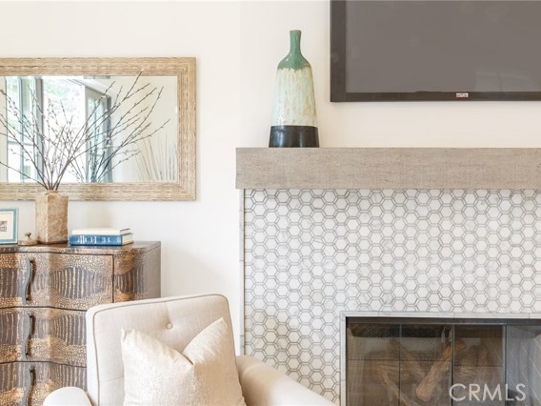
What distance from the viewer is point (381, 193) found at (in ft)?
7.68

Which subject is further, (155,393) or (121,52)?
(121,52)

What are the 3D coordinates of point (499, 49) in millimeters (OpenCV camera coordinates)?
(1010, -678, 2340)

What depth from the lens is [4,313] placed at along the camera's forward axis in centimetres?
217

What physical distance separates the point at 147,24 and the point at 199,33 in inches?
9.9

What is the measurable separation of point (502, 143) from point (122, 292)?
1.77 metres

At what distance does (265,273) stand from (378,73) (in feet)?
3.34

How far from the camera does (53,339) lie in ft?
7.13

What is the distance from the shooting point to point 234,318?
2.49 metres

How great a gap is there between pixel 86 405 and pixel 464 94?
1.94 metres

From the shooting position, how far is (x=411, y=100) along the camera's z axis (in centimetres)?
236

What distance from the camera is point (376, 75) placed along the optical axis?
2.36 metres

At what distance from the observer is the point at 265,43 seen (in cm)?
242

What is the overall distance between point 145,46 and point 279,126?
2.61 feet

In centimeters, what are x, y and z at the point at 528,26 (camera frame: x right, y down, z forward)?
(113, -78, 233)

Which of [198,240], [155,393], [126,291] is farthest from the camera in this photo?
[198,240]

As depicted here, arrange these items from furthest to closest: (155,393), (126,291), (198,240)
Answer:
(198,240)
(126,291)
(155,393)

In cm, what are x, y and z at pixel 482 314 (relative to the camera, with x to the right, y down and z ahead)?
(93, 49, 232)

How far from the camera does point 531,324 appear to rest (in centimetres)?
234

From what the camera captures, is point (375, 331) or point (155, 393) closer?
point (155, 393)

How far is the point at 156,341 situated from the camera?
171cm

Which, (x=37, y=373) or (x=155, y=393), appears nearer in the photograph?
(x=155, y=393)

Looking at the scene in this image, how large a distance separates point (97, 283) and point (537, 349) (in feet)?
6.35
